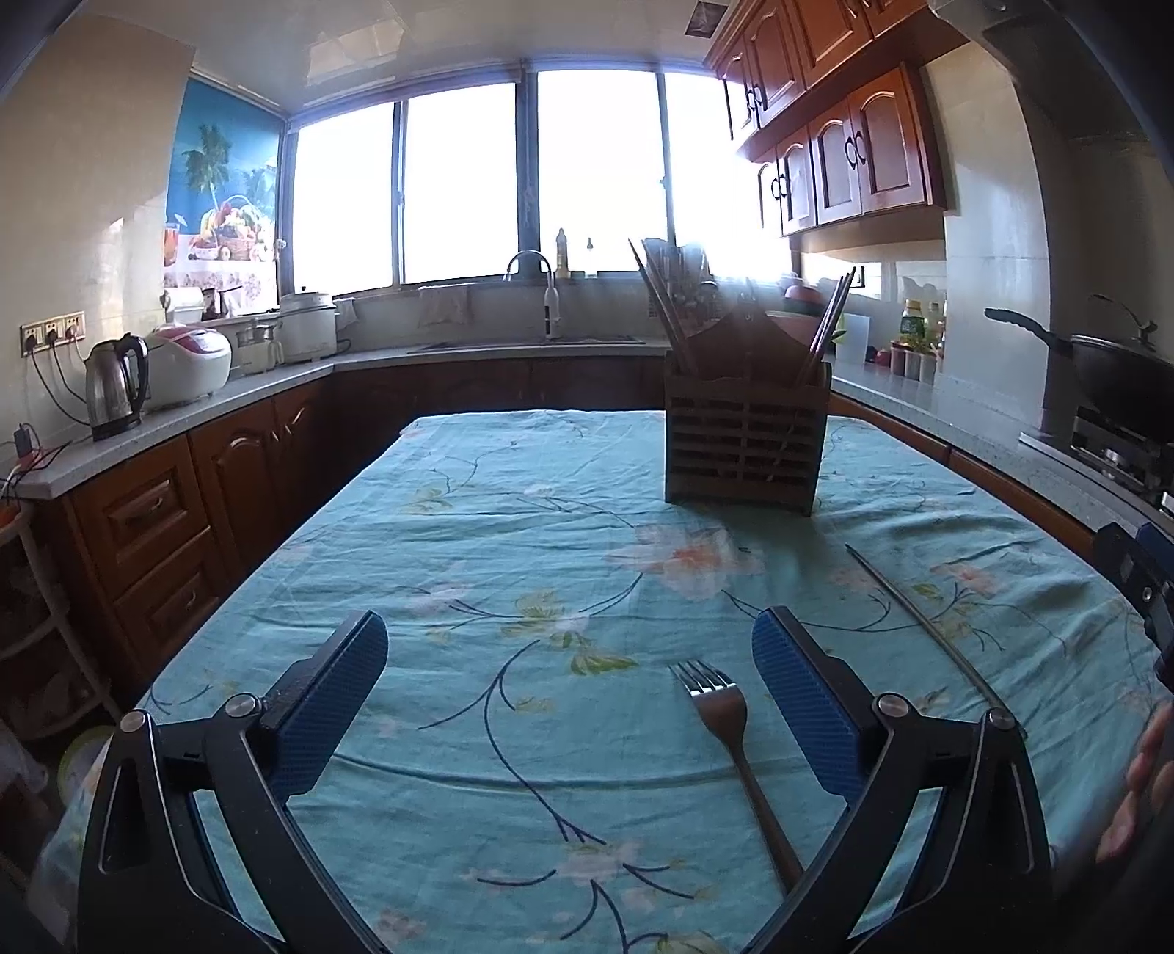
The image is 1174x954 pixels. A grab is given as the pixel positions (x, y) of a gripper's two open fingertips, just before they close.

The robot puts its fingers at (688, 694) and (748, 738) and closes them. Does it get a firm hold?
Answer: No

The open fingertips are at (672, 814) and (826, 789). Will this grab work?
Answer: No

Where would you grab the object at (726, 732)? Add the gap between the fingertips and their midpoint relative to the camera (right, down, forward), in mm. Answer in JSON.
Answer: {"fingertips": [[677, 733], [762, 710]], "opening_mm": 43, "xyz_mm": [70, 107, 172]}

